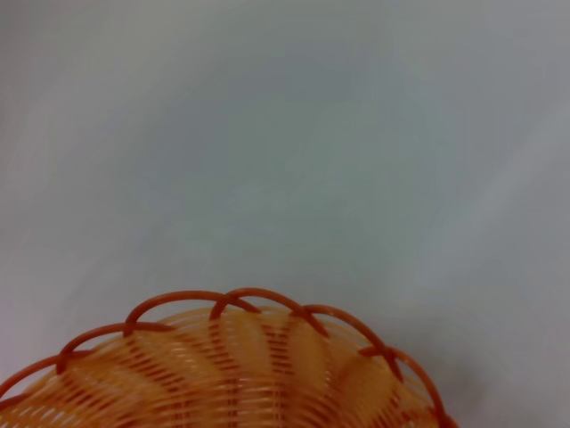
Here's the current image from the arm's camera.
Operator: Can you tell how far pixel column 427, row 338 is from the camera, in inches? Just the number.
Robot: 8.9
Operator: What is the depth value of pixel column 501, row 396, in inches? Just the number.
Robot: 8.4
Operator: What's the range from the camera to pixel column 2, row 165, in inches? Just the number.
Robot: 11.7
Operator: Next, the distance between pixel column 61, row 65 and pixel column 248, row 216. (in inches) Just the number.
Robot: 6.1
Operator: Is pixel column 248, row 216 nearer the camera than pixel column 61, row 65 is?
Robot: yes
Operator: Quick one: depth of pixel column 31, row 374, in inches? Just the number.
Robot: 9.7
